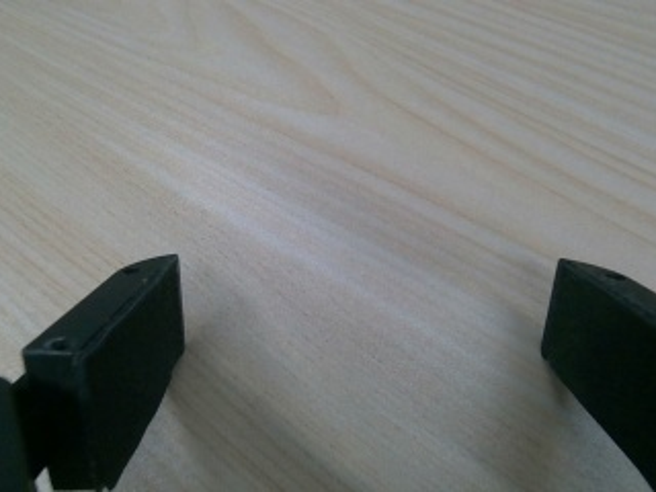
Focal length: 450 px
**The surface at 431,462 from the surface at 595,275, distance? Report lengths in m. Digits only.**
0.050

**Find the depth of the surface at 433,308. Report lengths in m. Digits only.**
0.110

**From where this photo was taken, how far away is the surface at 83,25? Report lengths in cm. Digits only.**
16.1

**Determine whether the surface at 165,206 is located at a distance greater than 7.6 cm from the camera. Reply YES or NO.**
YES

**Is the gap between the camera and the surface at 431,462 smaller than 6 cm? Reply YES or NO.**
NO

